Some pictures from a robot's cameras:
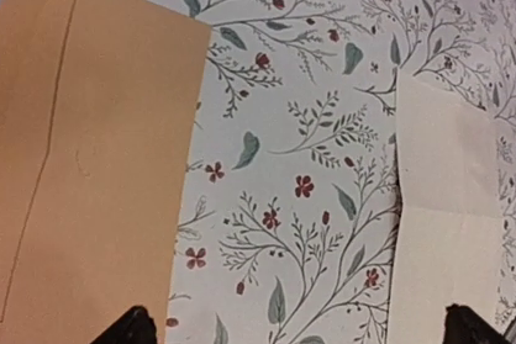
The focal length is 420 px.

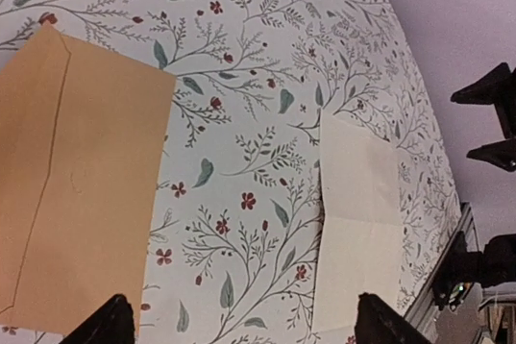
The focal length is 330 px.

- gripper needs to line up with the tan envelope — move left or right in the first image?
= left
